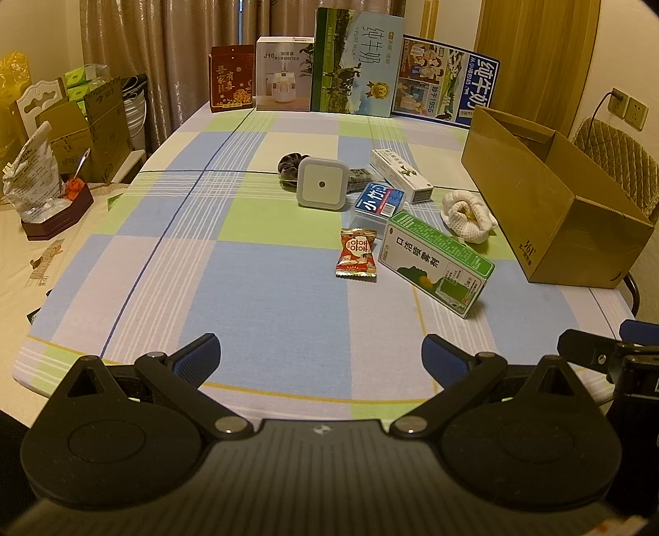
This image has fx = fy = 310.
### How far does the camera sit from the surface at x=462, y=96?
67.3 cm

### The surface at x=410, y=258 — depth?
29.7 cm

### Can you tell how far the surface at x=571, y=213 is from the camera?
25.0 cm

